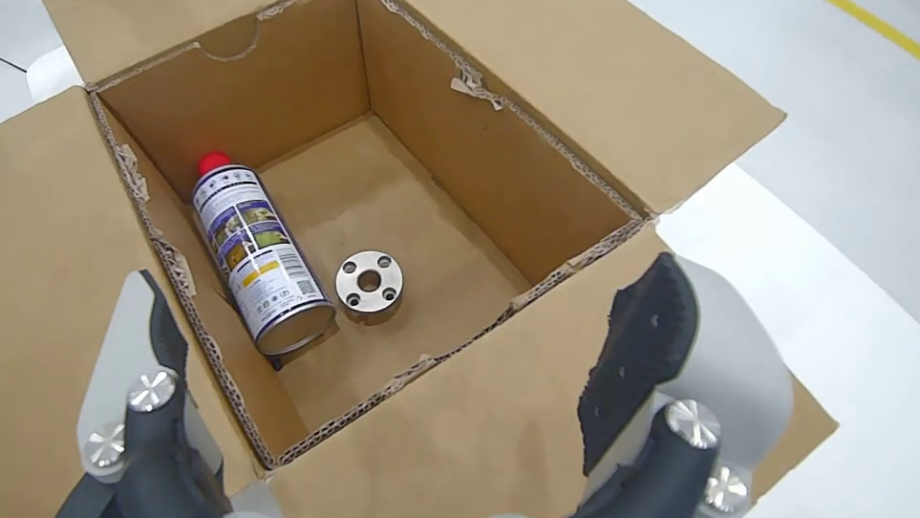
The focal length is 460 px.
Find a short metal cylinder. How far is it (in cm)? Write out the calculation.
Location: (368, 279)
Opposite edges: (369, 250), (369, 323)
Span in pixels = 323 - 250 = 73 px
Real span ≈ 6.2 cm
Distance from the camera = focal length * real span / span in pixels = 460 * 6.2 / 73 = 39.1 cm
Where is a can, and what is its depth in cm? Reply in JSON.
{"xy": [283, 304], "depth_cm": 32.8}
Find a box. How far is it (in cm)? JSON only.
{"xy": [453, 104], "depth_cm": 34.9}
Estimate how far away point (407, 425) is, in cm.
20.2
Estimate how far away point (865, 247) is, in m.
1.100
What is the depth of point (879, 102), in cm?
134.0
